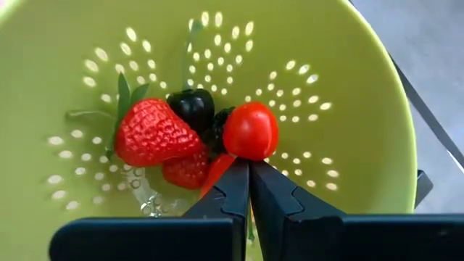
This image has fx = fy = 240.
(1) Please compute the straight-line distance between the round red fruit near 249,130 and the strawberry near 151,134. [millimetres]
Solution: Best guess: 41 mm.
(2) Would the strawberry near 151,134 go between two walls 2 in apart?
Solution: yep
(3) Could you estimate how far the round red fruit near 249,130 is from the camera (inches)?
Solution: Depth: 3.9 in.
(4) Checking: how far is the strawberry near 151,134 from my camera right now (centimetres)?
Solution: Approximately 9.9 cm.
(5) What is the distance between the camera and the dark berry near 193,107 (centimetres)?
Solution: Looks like 11.7 cm.
